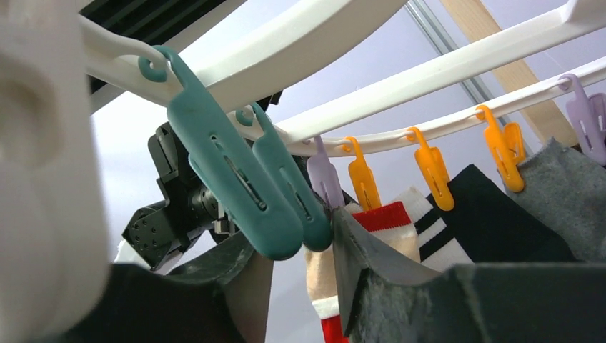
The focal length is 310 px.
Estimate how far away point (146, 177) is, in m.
0.77
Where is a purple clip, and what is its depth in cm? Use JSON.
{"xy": [586, 108], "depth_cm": 24.2}
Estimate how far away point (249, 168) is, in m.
0.10
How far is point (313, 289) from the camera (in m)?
0.20
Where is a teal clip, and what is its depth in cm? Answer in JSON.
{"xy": [226, 166], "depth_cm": 10.0}
